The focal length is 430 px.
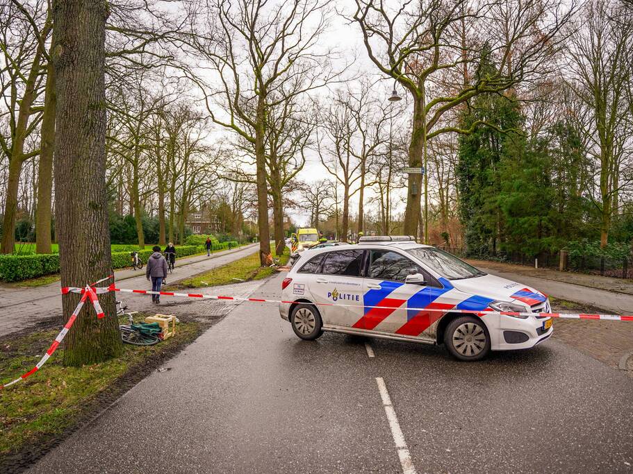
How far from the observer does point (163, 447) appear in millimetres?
3672

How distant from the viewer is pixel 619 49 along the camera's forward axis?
1789 cm

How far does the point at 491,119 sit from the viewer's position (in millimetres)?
27058

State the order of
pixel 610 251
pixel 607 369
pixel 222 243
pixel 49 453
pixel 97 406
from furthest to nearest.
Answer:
pixel 222 243 → pixel 610 251 → pixel 607 369 → pixel 97 406 → pixel 49 453

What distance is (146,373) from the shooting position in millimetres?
5726

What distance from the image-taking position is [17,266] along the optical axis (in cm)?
1645

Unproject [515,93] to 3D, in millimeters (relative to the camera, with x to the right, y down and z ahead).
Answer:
(10363, -7494, 22130)

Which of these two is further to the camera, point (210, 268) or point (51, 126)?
point (210, 268)

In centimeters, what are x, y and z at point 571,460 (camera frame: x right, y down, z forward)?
(198, 174, 329)

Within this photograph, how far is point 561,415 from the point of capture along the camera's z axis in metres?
4.11

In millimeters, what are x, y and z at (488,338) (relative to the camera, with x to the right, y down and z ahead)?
(2327, 1375, 5758)

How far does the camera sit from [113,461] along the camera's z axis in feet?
11.4

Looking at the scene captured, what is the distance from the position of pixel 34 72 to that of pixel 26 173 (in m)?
24.5

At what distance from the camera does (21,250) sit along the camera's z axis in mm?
20027

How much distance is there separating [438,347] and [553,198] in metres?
18.2

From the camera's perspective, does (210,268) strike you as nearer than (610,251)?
No

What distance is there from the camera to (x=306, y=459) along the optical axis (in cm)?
340

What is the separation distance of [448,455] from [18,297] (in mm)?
14117

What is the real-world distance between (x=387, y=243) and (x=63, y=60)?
5393 mm

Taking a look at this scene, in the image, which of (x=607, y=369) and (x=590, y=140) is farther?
(x=590, y=140)

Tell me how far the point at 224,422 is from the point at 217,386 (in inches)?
41.4

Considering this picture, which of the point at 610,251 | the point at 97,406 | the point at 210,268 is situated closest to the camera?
the point at 97,406

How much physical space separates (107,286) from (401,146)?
25130 millimetres
